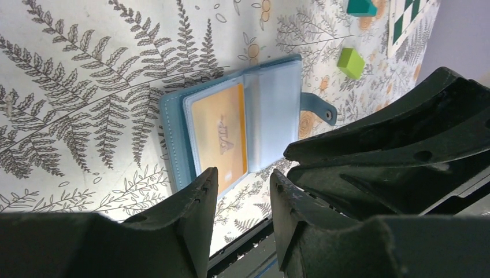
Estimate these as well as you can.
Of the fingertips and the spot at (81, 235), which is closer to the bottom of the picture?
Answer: the spot at (81, 235)
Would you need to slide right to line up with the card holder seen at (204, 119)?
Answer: no
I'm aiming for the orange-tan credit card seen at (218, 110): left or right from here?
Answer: left
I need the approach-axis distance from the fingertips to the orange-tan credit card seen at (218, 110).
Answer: 0.053m
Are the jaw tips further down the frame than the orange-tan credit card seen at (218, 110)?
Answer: yes
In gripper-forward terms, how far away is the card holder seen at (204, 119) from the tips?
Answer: 0.042m
